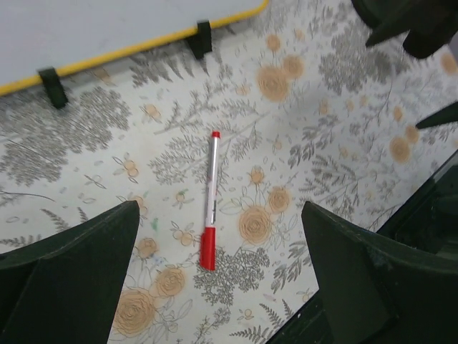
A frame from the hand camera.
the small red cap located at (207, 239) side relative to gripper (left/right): Left.
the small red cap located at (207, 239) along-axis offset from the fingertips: 0.047 meters.
